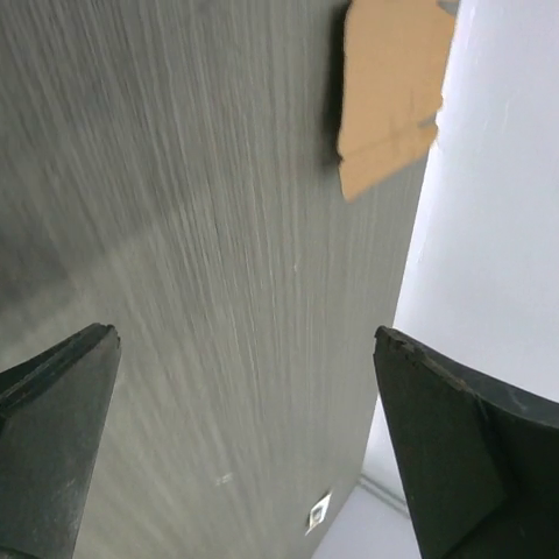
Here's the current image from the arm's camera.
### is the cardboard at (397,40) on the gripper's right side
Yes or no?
yes

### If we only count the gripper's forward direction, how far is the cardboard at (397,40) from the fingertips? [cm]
It's 21cm.

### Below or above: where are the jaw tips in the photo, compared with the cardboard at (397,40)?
In the photo, the jaw tips are below the cardboard at (397,40).

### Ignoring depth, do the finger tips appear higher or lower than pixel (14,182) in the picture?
In the picture, the finger tips appear lower than pixel (14,182).

